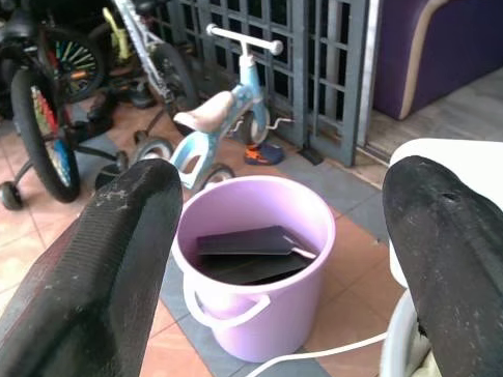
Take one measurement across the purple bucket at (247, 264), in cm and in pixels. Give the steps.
Real size ~ 37.6 cm
Endpoints: (225, 350), (270, 176)
Apparent size = sqrt((270 - 225)**2 + (350 - 176)**2) = 180 px
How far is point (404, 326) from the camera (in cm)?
32.4
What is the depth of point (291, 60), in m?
1.310
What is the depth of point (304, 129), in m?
1.398
